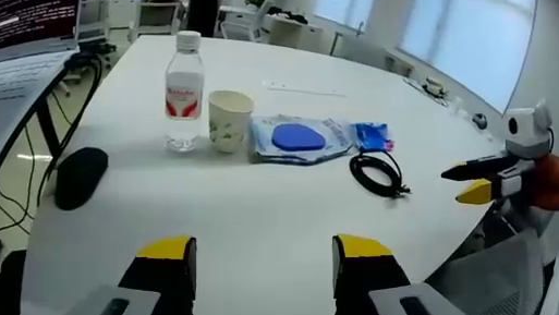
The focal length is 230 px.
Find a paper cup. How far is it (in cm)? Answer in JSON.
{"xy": [228, 120], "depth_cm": 31.9}
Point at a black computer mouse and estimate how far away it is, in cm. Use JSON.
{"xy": [81, 177], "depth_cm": 21.7}
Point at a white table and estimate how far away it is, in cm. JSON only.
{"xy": [270, 238], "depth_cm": 24.9}
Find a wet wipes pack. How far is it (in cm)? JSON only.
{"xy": [300, 138], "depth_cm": 41.8}
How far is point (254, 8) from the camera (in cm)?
340.2
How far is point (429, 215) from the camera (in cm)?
32.4
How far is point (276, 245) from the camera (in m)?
0.24
